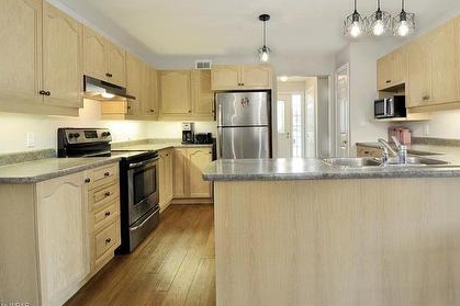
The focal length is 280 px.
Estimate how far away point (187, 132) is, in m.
4.688
